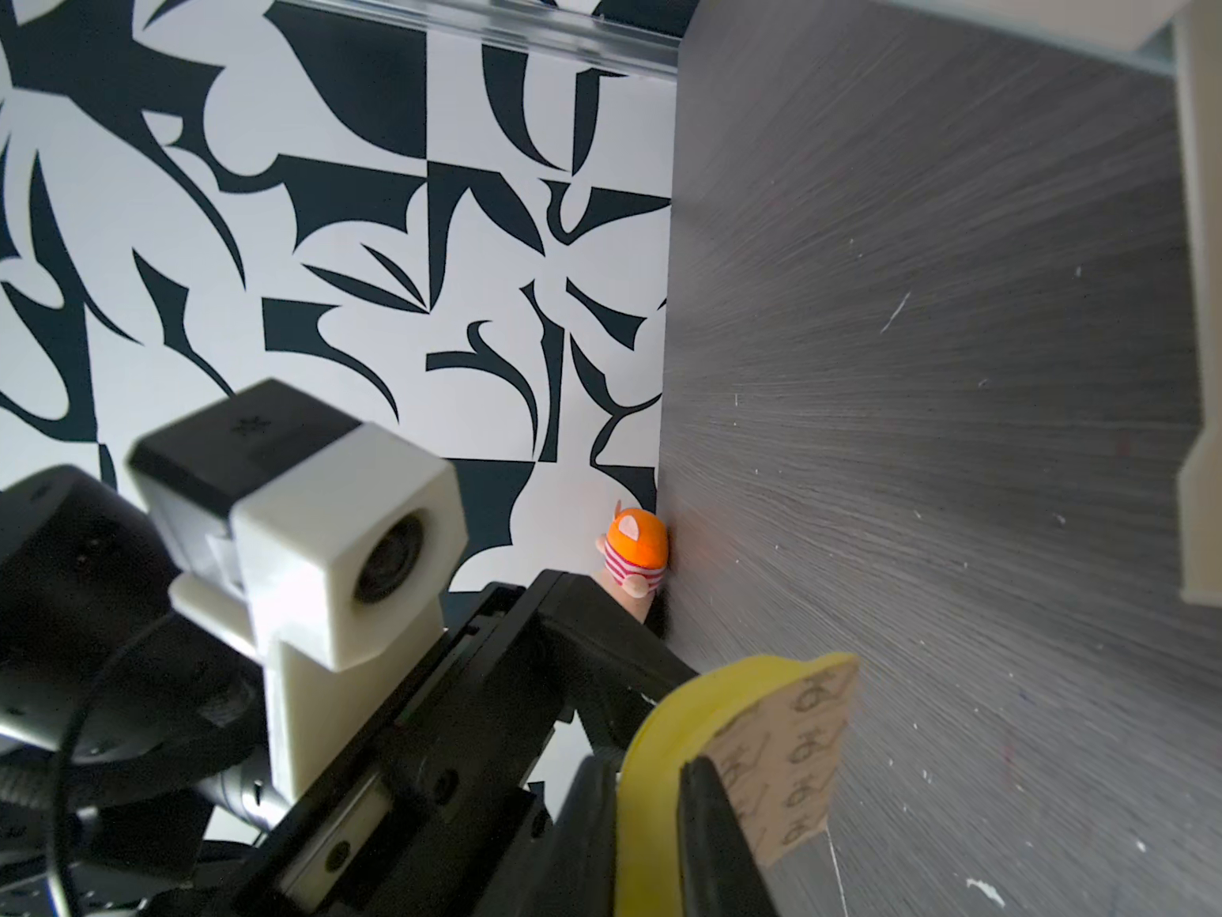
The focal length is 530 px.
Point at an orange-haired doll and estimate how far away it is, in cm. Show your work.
Location: (635, 545)
Edges: (598, 549), (662, 573)
Apparent span = √((662 − 598)² + (573 − 549)²) = 68 px
True span ≈ 8.2 cm
Depth = focal length × true span ÷ apparent span = 530 × 8.2 ÷ 68 = 63.9 cm
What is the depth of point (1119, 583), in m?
0.149
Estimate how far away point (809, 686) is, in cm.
10.7
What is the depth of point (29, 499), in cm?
13.3
